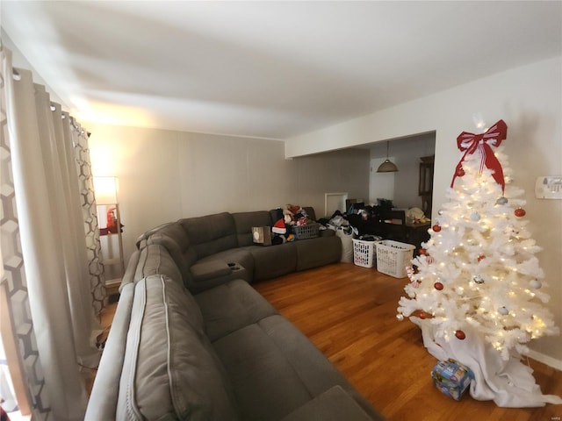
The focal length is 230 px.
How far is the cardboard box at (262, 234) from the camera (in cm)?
347.3
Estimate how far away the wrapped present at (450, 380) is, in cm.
144.8
